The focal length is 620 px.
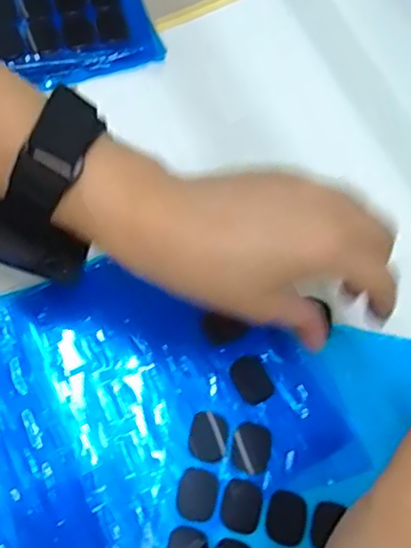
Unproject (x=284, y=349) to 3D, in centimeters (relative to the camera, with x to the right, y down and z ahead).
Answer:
(4.1, 4.1, 34.6)

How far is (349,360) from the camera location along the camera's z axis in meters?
0.347

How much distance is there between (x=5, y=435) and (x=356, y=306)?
18.5 centimetres

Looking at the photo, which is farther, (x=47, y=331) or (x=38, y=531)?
(x=47, y=331)

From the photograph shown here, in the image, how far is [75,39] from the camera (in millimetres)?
375

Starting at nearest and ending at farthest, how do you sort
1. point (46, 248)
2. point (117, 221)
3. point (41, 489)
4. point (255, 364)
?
1. point (117, 221)
2. point (46, 248)
3. point (41, 489)
4. point (255, 364)

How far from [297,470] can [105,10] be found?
0.298 metres

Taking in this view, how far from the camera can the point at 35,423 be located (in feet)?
1.014

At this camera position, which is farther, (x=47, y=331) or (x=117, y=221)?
(x=47, y=331)

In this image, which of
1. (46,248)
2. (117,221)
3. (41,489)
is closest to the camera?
(117,221)

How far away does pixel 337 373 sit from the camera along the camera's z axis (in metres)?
0.344

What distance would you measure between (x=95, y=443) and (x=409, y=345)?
0.575 feet

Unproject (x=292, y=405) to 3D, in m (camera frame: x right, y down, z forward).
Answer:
(0.043, 0.069, 0.336)

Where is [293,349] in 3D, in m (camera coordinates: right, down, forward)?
(0.046, 0.041, 0.347)

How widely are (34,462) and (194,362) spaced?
0.096m

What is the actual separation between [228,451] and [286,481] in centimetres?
3.1

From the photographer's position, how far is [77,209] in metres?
0.248

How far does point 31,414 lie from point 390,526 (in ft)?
0.569

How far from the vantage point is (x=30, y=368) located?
31.7 centimetres

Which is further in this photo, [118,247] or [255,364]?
[255,364]

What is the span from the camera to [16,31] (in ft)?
1.220

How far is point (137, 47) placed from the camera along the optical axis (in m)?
0.382

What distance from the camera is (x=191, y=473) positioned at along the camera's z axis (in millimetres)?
316
